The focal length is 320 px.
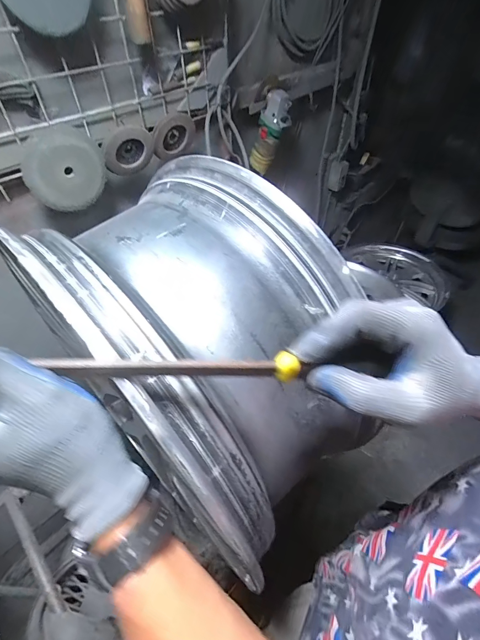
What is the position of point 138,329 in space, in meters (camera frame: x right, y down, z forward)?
(-0.078, 0.007, 0.248)

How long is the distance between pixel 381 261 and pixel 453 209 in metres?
0.389

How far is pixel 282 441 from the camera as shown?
32.2 centimetres

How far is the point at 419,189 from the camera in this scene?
4.547 ft

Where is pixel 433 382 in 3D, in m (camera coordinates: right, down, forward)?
(0.124, 0.040, 0.207)

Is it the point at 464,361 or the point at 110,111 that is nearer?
the point at 464,361

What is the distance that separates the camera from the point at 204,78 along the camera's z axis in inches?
23.60

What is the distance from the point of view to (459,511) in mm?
260

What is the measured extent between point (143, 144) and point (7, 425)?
1.740ft

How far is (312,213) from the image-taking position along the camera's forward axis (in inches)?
51.73

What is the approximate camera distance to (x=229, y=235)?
0.330 metres

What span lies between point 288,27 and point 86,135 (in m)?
0.570

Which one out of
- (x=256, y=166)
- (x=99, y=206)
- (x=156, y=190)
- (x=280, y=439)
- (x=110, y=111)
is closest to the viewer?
(x=280, y=439)

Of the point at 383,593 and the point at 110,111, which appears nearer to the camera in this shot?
the point at 383,593

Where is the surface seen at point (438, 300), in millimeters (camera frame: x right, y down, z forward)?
(758, -75, 1231)

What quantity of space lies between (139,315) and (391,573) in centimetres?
30.9

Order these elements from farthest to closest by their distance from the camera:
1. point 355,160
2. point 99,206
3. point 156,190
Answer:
point 355,160
point 99,206
point 156,190

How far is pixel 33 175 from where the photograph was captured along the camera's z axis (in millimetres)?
495

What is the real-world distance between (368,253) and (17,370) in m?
1.438

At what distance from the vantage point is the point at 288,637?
47.5 centimetres

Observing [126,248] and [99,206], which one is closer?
[126,248]

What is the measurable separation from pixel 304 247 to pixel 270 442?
197 mm

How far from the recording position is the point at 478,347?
5.199 feet
